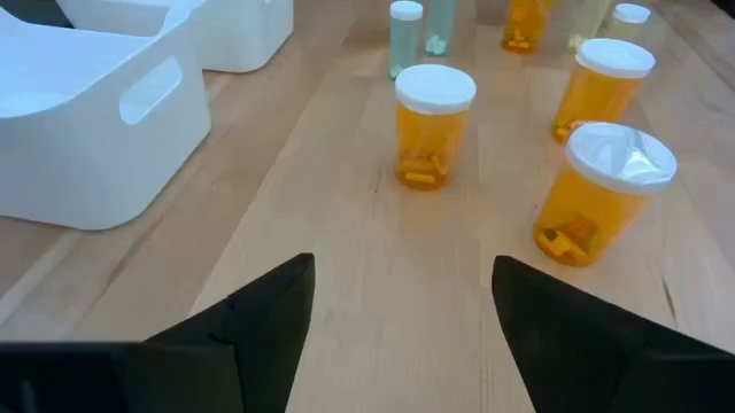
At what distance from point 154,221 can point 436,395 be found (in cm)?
18.7

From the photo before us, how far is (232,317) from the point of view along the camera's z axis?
0.224ft

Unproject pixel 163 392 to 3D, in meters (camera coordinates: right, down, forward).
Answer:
(-0.024, 0.021, 0.043)

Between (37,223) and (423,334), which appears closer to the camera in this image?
(423,334)

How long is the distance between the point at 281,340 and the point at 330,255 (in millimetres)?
132

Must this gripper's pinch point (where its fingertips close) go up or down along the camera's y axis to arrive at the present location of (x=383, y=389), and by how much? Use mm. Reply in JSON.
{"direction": "down", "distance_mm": 59}

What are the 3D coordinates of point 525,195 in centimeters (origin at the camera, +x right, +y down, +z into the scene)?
(10.4, -1.0, 24.9)

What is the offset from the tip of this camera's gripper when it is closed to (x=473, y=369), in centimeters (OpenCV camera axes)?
(3.7, 5.4, 5.9)

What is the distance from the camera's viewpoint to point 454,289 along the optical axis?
198 millimetres

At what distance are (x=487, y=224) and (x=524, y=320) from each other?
0.492ft

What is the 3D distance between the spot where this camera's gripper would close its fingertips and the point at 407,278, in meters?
0.095

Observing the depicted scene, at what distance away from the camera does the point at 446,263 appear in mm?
210

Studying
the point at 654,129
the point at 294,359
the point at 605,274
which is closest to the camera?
the point at 294,359

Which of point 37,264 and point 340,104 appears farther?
point 340,104

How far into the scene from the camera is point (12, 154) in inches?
6.63

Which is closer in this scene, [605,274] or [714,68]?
[605,274]

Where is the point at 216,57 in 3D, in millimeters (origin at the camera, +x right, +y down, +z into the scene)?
(-139, -137, 333)

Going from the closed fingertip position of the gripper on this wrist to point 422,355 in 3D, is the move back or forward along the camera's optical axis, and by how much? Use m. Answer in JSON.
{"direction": "forward", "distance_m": 0.063}

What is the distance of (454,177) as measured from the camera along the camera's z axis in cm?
26.0

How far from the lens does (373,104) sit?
12.64 inches

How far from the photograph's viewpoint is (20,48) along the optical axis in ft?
0.925

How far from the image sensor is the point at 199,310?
18.5 cm

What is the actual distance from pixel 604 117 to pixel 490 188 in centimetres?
10.0

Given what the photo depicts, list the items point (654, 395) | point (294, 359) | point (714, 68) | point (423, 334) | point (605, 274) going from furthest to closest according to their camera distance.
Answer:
point (714, 68) > point (605, 274) > point (423, 334) > point (294, 359) > point (654, 395)

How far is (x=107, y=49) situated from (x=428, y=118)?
243mm

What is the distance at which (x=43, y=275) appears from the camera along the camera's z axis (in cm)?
19.5

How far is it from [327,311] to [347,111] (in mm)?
184
